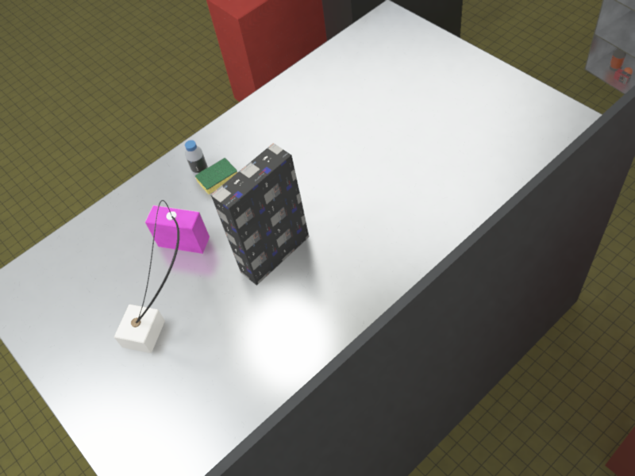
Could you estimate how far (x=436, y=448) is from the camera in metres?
2.249

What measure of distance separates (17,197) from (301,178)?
1.854 m

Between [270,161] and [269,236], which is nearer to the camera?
[270,161]

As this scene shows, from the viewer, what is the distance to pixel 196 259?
1.709 metres

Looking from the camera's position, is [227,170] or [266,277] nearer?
[266,277]

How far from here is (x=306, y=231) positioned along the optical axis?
1684 millimetres

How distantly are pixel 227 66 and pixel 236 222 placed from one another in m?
1.882

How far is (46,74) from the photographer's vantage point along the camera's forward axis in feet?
11.821

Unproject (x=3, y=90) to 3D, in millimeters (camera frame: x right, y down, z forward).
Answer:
(-1648, -777, 3571)

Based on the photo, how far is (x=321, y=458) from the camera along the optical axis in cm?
148.0

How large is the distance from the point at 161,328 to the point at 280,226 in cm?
37.0

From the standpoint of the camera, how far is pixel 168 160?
1.918 m

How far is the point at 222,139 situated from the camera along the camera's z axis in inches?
76.46

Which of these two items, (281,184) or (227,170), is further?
(227,170)

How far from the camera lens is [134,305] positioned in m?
1.584

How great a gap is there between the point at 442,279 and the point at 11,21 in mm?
3518

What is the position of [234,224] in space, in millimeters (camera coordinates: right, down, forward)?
(-176, -28, 1442)
